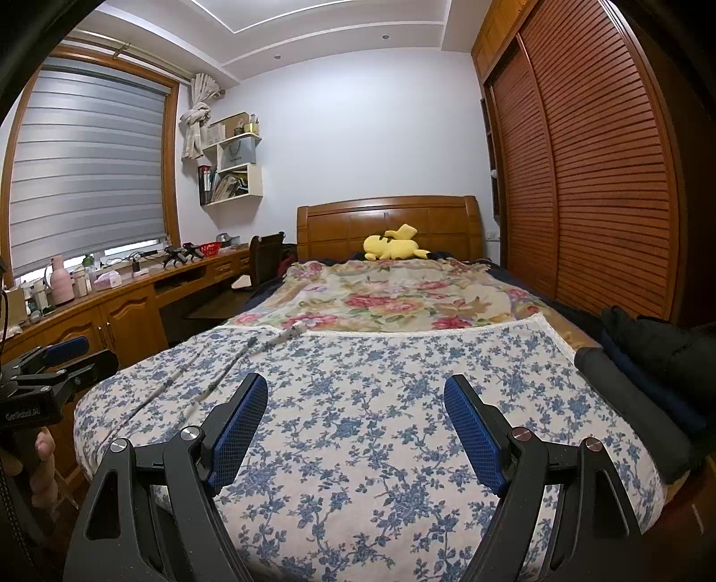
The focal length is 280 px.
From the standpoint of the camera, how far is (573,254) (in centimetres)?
86.9

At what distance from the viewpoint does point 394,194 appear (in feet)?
7.150

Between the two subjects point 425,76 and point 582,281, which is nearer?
point 582,281

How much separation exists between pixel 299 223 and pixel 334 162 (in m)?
0.609

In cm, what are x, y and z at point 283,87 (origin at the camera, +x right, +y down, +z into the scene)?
(-69.5, -204.7, 206.6)

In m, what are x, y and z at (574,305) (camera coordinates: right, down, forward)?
(0.898, 0.030, 0.880)

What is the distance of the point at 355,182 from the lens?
2.193 meters

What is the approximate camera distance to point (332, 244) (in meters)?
2.285

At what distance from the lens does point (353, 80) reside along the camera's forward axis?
1.981m

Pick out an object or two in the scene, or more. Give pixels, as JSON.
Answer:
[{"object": "wooden desk", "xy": [112, 305]}]

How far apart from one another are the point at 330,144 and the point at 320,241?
34.19 inches

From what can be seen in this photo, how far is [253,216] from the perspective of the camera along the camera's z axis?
92.85 inches

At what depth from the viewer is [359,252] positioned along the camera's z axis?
7.306 ft

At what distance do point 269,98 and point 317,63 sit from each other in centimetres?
60.1

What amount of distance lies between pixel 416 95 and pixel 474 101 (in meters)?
0.533

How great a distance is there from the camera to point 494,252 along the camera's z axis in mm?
2141

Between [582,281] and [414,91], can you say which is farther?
[414,91]
